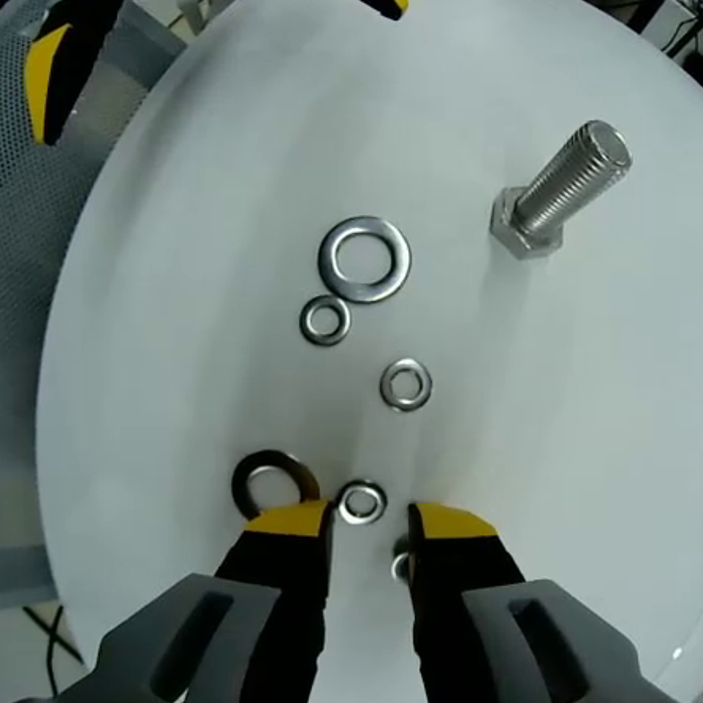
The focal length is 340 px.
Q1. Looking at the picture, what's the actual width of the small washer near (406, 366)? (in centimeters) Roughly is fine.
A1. 2 centimeters

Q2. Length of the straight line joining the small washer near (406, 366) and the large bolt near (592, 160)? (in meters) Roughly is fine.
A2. 0.10 meters

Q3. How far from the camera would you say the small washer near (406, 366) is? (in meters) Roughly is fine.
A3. 0.12 meters

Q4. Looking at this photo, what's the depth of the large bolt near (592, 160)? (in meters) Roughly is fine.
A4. 0.06 meters

